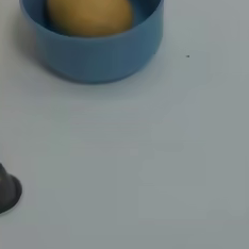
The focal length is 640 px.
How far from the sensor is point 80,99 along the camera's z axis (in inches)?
20.34

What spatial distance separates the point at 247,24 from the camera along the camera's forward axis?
22.26 inches

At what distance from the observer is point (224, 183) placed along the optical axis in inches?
17.59

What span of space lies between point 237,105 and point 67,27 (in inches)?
5.77

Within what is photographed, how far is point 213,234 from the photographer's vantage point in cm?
41.8

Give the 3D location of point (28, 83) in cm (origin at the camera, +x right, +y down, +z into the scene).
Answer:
(-7.7, -3.3, 53.3)

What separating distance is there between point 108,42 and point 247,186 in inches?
5.85

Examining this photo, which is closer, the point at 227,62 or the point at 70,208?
the point at 70,208

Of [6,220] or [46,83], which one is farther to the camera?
[46,83]

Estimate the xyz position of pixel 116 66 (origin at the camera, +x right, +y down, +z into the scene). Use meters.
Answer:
(-0.006, -0.045, 0.507)

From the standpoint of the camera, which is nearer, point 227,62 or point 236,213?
point 236,213

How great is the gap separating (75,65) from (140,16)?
0.286 ft

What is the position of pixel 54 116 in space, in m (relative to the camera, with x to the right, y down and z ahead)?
(-0.053, -0.006, 0.506)

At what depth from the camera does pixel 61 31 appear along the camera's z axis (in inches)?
20.63

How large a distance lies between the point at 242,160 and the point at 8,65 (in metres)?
0.21

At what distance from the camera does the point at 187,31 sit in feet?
1.85

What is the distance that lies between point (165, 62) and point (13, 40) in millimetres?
134

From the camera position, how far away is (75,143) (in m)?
0.48

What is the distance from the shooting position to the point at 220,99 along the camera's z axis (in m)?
0.51

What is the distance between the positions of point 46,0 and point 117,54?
8.5 cm

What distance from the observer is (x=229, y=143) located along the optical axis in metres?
0.47
